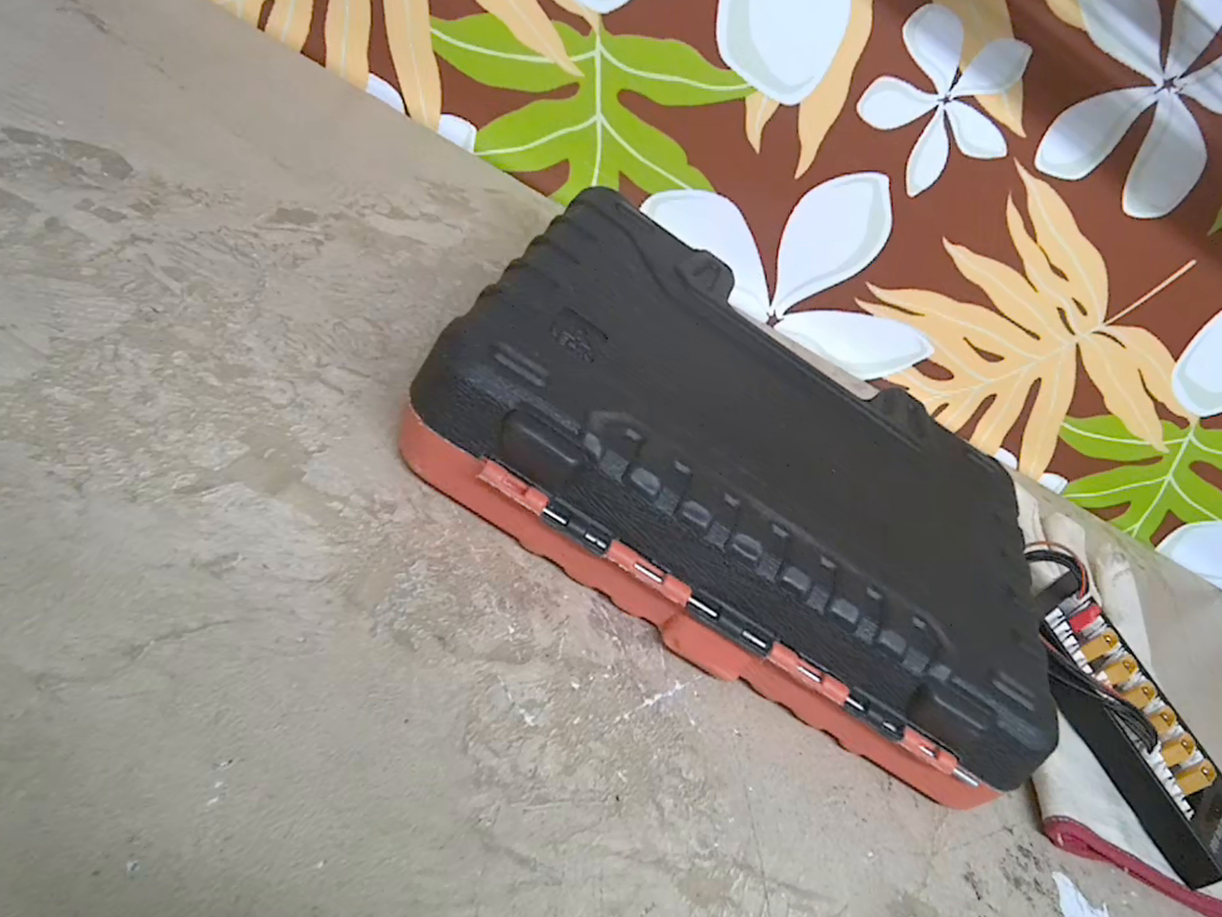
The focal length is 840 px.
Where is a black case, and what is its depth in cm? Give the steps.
Position in the image: (827, 514)
Endpoints: (490, 287), (1045, 681)
Span in the image = sqrt((1045 - 490)^2 + (681 - 287)^2) = 681 px
True span ≈ 25.3 cm
Depth = focal length * true span / span in the image = 840 * 25.3 / 681 = 31.2 cm
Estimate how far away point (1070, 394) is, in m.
0.63
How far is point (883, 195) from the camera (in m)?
0.54
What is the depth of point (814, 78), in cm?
50.2
